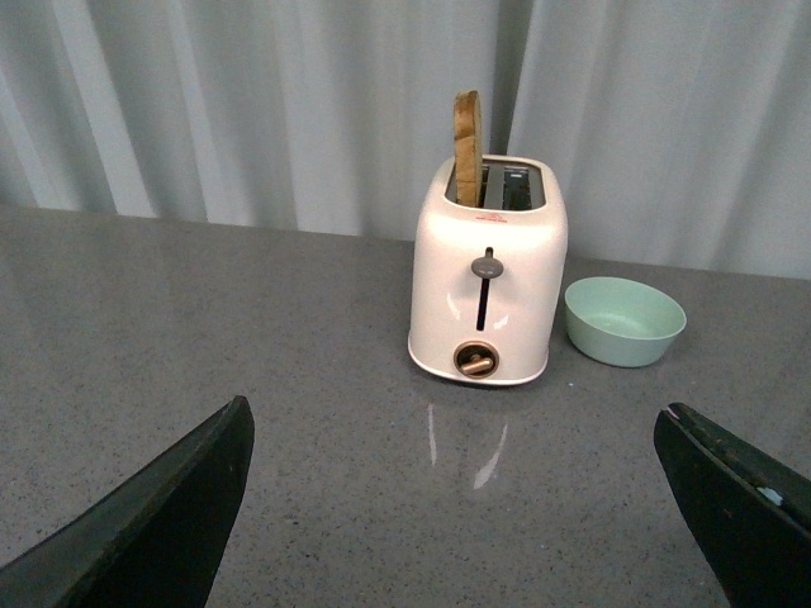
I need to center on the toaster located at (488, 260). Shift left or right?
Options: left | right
right
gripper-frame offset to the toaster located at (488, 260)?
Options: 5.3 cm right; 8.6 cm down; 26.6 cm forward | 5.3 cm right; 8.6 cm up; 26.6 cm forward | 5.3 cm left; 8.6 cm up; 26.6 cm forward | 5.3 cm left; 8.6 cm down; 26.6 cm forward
5.3 cm right; 8.6 cm down; 26.6 cm forward
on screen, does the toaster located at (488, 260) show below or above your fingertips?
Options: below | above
above
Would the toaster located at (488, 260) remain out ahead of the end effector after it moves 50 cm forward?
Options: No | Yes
No
